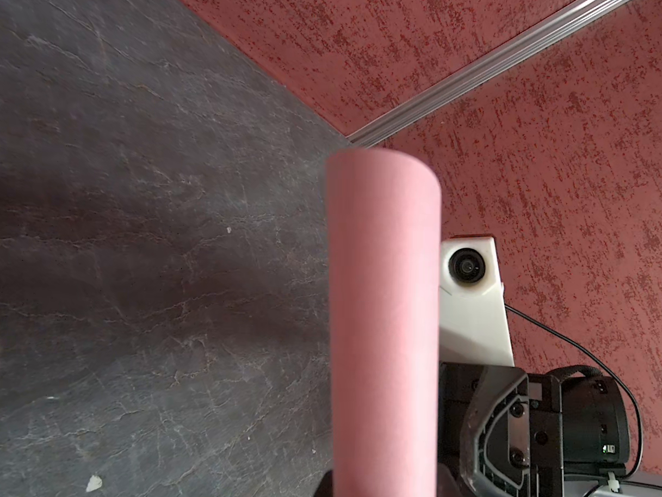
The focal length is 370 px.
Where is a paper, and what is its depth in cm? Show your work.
Pixel: (382, 321)
Edge pixels: (331, 377), (438, 377)
Span in the image = 438 - 331 = 107 px
True span ~ 2.0 cm
Depth = focal length * true span / span in the image = 370 * 2.0 / 107 = 6.9 cm
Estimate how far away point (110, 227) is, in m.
0.29
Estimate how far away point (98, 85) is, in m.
0.32
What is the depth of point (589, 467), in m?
0.26
